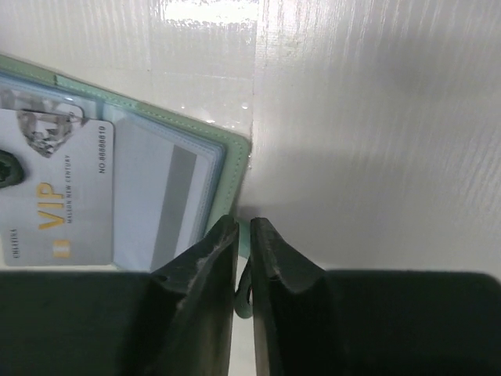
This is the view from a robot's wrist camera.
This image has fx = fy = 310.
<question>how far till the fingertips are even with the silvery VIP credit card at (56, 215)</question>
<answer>1.9 centimetres</answer>
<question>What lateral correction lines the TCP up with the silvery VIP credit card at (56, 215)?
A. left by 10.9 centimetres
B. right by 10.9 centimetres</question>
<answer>A. left by 10.9 centimetres</answer>
